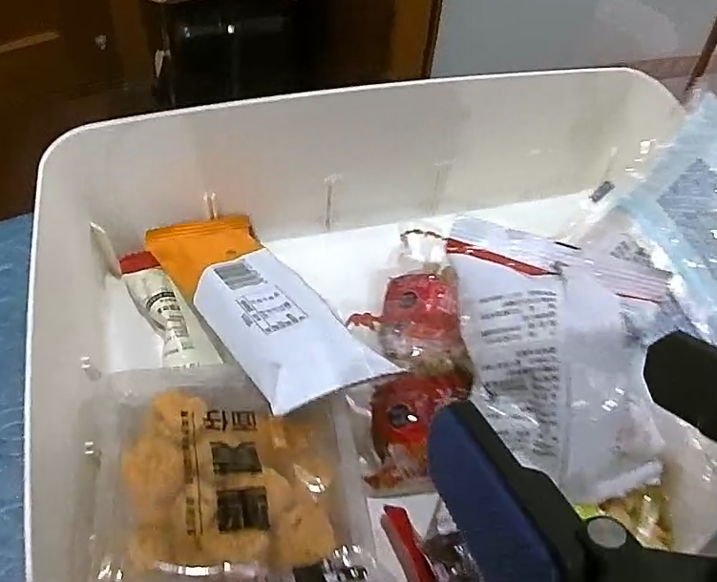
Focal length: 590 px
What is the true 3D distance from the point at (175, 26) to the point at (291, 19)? around 196 millimeters
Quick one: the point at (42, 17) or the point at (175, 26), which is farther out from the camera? the point at (42, 17)
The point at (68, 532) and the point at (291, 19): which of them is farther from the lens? the point at (291, 19)
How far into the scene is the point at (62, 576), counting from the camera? around 145 millimeters
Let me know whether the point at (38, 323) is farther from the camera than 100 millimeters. yes
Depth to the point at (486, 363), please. around 205 millimeters
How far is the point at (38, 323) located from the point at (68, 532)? around 70 millimeters
